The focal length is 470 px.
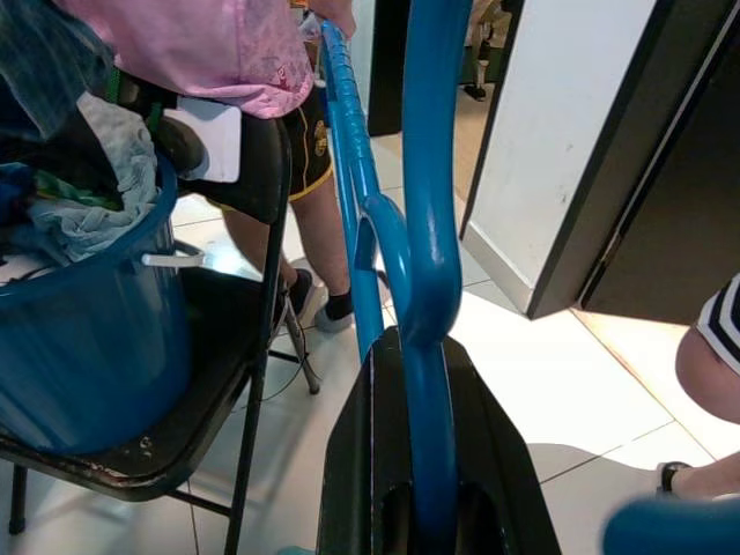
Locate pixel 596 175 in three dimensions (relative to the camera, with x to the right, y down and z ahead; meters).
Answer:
(0.519, -0.214, 1.056)

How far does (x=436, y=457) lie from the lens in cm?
6.5

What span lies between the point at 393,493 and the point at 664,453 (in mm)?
1248

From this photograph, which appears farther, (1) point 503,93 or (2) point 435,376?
(1) point 503,93

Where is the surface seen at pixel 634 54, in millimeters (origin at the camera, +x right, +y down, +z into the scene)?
(513, -414, 893)

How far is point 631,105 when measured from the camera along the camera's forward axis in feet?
3.124

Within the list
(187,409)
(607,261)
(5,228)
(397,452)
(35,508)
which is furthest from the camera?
(607,261)

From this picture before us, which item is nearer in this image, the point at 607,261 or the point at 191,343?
the point at 191,343

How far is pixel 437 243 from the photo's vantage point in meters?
0.061

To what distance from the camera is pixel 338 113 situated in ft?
0.591

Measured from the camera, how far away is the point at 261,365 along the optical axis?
690 mm

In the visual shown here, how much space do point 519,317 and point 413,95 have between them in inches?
53.34

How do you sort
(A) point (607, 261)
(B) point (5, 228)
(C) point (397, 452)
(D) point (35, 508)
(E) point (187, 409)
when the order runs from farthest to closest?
(A) point (607, 261)
(D) point (35, 508)
(E) point (187, 409)
(B) point (5, 228)
(C) point (397, 452)

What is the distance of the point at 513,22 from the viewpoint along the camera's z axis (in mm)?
1187

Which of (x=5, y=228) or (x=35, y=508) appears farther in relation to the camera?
(x=35, y=508)

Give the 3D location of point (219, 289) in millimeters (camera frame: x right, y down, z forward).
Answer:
(-247, 34, 763)

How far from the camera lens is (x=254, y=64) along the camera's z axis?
558 millimetres

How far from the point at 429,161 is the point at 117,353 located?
525 millimetres

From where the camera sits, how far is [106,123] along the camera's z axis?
0.550 meters

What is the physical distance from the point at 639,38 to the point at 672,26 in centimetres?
5.5

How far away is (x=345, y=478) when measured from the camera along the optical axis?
0.215 ft

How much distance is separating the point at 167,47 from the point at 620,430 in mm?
1180

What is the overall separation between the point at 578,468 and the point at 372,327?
106.3cm
